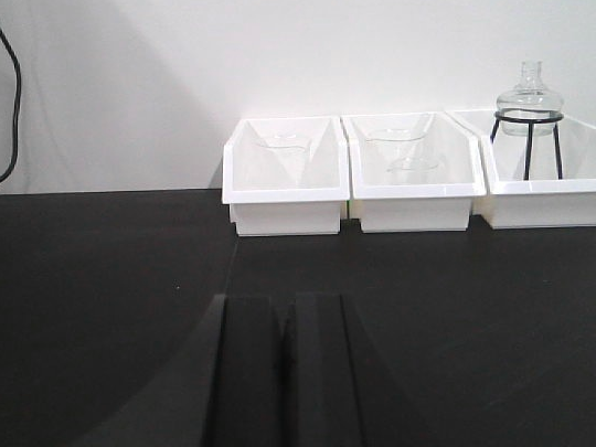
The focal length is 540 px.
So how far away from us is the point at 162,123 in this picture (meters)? 0.838m
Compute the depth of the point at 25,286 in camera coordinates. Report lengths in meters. 0.577m
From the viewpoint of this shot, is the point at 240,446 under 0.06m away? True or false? False
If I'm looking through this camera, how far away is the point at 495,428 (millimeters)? 366mm
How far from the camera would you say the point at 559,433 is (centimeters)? 36.0cm
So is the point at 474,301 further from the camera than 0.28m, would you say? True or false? True
